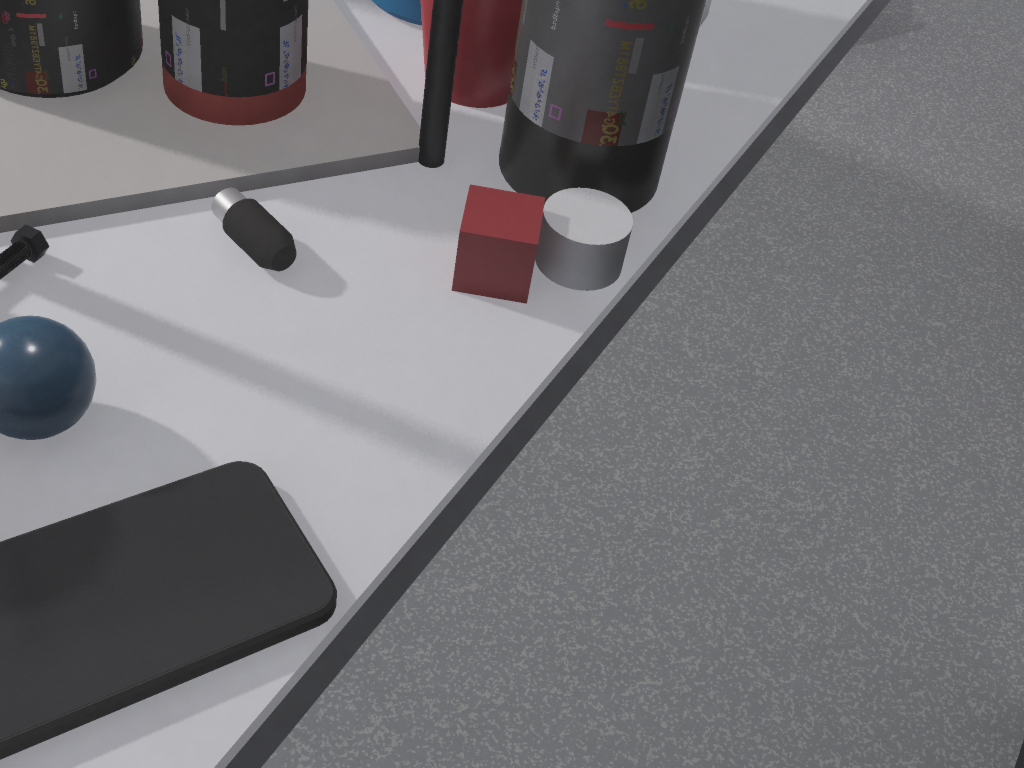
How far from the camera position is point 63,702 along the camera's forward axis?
0.389 meters

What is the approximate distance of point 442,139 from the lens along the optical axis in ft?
1.969

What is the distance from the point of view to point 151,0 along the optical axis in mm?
662

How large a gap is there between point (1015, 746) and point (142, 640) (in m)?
1.026

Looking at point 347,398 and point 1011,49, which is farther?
point 1011,49

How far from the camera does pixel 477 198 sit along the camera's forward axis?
54.6 centimetres

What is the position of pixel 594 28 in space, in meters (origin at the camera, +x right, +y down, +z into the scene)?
(0.033, -0.142, 0.532)

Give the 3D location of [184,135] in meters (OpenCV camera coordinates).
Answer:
(-0.145, -0.110, 0.588)

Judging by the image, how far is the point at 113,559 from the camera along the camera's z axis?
1.397 feet

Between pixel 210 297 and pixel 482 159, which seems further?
pixel 482 159

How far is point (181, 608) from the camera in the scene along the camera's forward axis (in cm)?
41.6

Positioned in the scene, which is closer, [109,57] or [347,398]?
[347,398]

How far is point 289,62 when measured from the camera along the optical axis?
23.27 inches

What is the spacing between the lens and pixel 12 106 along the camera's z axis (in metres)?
0.586

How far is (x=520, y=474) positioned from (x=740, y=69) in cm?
72.1

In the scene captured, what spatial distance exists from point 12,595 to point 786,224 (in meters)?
1.447

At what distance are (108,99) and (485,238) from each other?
7.79 inches
